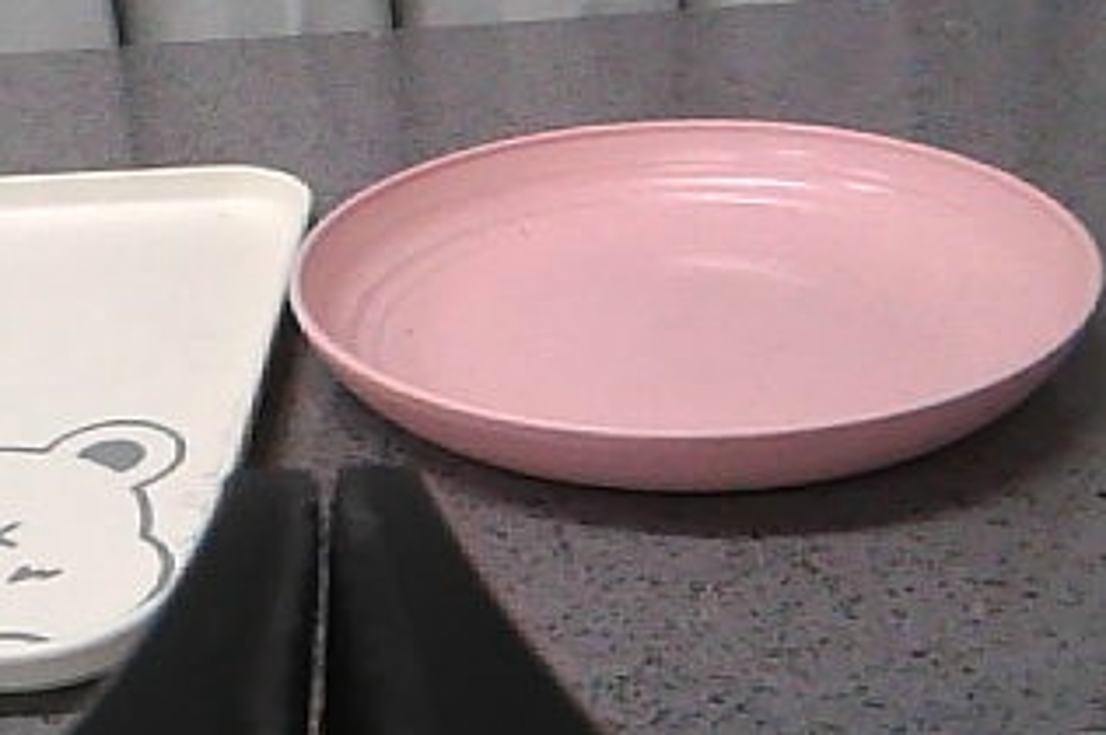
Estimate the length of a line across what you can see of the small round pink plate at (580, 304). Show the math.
Actual size: about 18.8 cm
Edge pixels: (292, 304), (1097, 304)
Size in pixels = 1097 - 292 = 805 px
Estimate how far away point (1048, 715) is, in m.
0.307
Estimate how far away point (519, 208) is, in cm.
51.8
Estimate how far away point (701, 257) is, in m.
0.487
